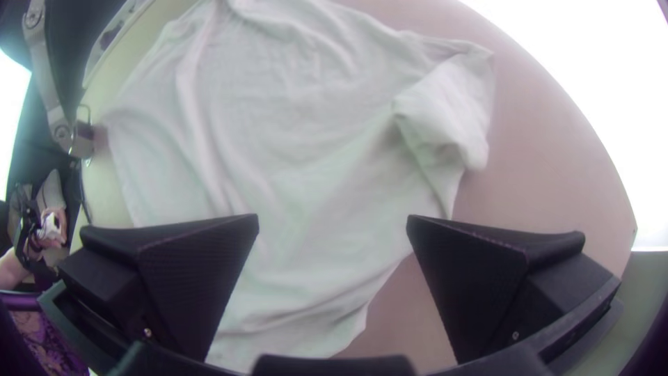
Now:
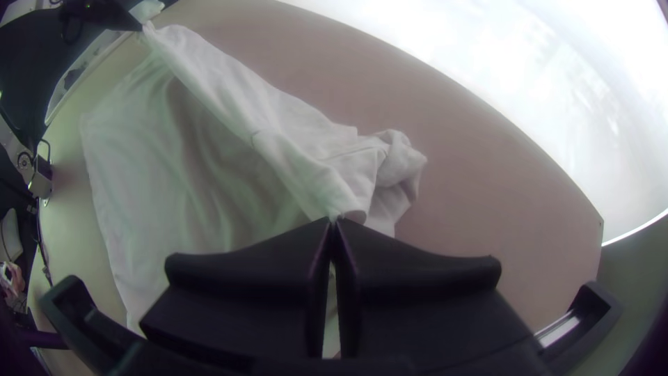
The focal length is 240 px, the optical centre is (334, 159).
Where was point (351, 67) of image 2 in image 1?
[411, 15]
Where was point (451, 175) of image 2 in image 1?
[509, 147]
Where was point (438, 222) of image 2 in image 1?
[490, 196]
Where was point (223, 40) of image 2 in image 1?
out of view
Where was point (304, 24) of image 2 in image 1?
out of view
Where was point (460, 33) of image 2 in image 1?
out of view
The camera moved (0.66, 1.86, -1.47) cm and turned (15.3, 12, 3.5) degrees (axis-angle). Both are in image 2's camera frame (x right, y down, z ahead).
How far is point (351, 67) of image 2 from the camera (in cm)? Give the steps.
Same point in image 1: (411, 15)
Lens distortion: too large to triangulate
Depth by eye ≈ 32.8 cm
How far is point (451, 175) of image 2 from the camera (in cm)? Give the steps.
Same point in image 1: (509, 147)
Lens distortion: too large to triangulate
Depth by eye ≈ 25.5 cm
